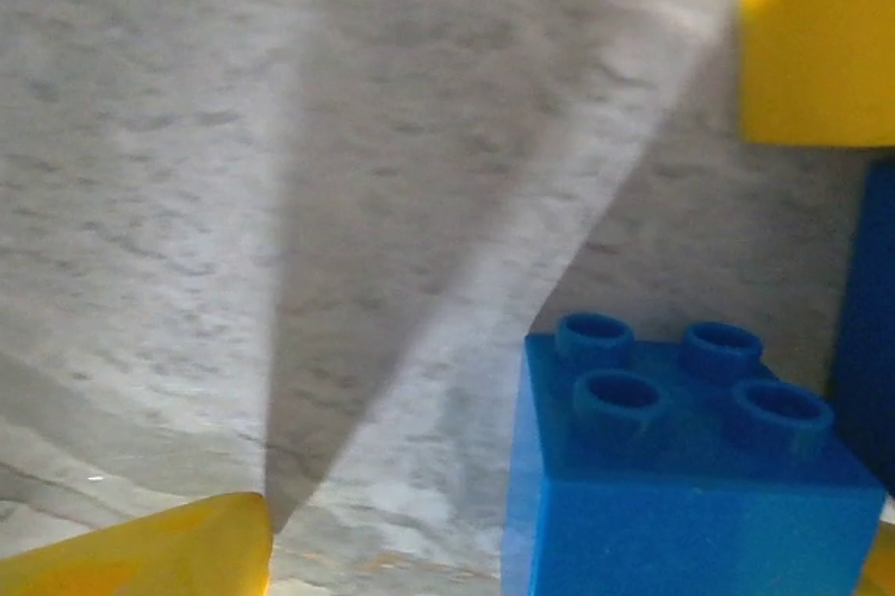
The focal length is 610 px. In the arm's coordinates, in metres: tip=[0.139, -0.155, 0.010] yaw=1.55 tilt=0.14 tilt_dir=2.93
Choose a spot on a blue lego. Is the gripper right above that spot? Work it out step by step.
Blue lego: pixel (677, 522)
Where the gripper would land: (490, 523)
Offset right in the image ≈ 0.018 m
Offset up in the image ≈ 0.022 m
Image right, in the arm's axes = (cos(yaw), sin(yaw)) = (cos(1.55), sin(1.55)) = (0.021, 1.000)
Image up, in the arm's axes = (-sin(yaw), cos(yaw)) = (-1.000, 0.021)
Move = offset right · image right + offset up · image up = 0.018 · (0.021, 1.000) + 0.022 · (-1.000, 0.021) = (-0.022, 0.018) m
Target = tip + move = (0.139, -0.155) + (-0.022, 0.018) = (0.117, -0.137) m
Distance to move = √((-0.022)² + 0.018²) = 0.028 m
Lined up (within 0.02 m)? 0.028 ≥ 0.02, so no
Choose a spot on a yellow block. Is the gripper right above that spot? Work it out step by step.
Yellow block: pixel (849, 31)
Where the gripper would land: (490, 523)
Offset right in the image ≈ 0.037 m
Offset up in the image ≈ 0.068 m
Image right, in the arm's axes = (cos(yaw), sin(yaw)) = (cos(1.55), sin(1.55)) = (0.021, 1.000)
Image up, in the arm's axes = (-sin(yaw), cos(yaw)) = (-1.000, 0.021)
Move = offset right · image right + offset up · image up = 0.037 · (0.021, 1.000) + 0.068 · (-1.000, 0.021) = (-0.067, 0.038) m
Target = tip + move = (0.139, -0.155) + (-0.067, 0.038) = (0.072, -0.117) m
Distance to move = √((-0.067)² + 0.038²) = 0.077 m
Lined up (within 0.02 m)? 0.077 ≥ 0.02, so no
